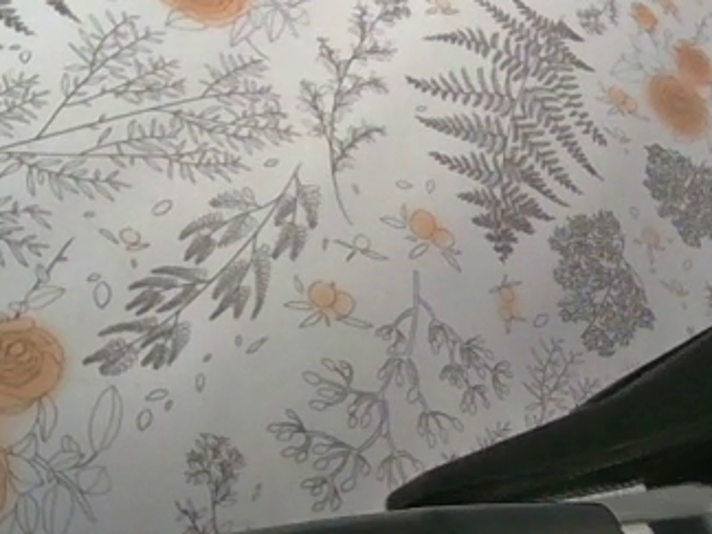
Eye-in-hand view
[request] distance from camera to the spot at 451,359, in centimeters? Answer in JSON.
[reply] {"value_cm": 35.3}
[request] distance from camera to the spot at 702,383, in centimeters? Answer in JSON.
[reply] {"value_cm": 13.9}
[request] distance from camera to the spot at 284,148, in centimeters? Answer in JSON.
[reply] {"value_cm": 36.6}
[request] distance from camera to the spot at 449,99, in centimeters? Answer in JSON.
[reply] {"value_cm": 41.6}
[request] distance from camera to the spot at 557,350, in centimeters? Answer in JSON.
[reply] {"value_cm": 37.5}
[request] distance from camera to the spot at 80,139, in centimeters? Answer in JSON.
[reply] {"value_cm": 33.2}
